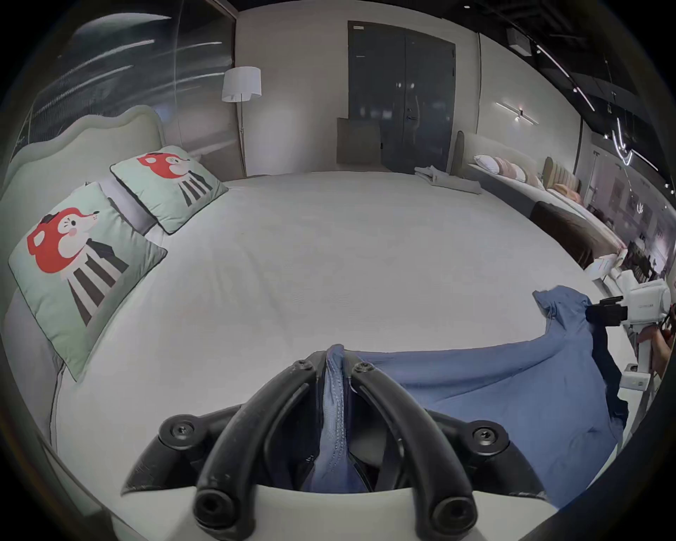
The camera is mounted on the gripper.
Report the depth value at pixel (290, 333). (Unit: cm) Answer in JSON. -> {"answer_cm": 25.9}
Pick the farther one: pixel (243, 112) or pixel (435, 267). Answer in JSON. -> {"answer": "pixel (243, 112)"}
Tell me the distance between the camera and pixel (463, 179). (Unit: cm) Answer in JSON. -> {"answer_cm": 83.9}
what is distance of pixel (380, 214) to the camera
(Unit: cm) Answer in JSON. -> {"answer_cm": 55.3}
Pixel (254, 122): less than 340 cm from camera? Answer in JSON. -> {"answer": true}
